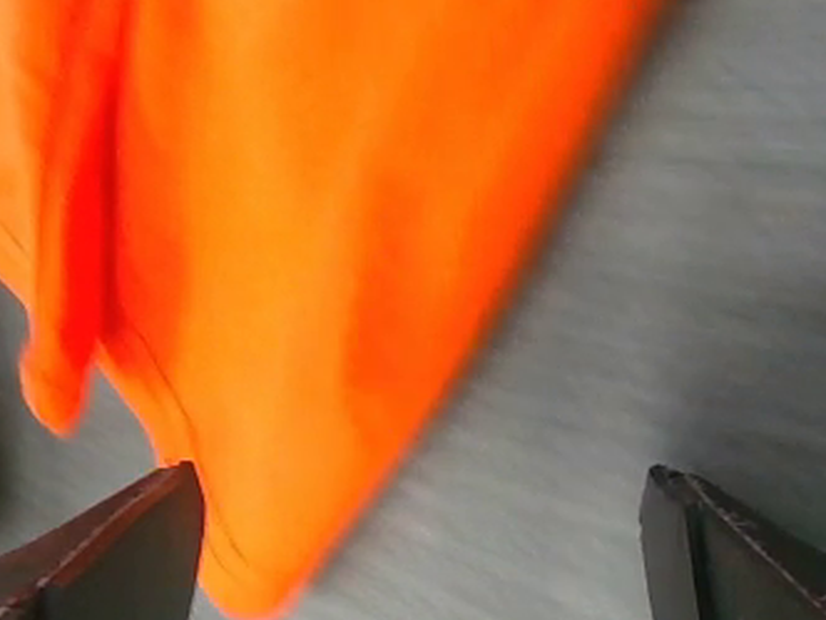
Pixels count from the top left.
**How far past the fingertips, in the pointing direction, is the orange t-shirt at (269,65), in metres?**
0.073

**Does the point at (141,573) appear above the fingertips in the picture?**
no

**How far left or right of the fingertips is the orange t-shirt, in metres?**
left: 0.028

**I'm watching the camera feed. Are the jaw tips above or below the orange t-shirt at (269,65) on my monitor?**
below

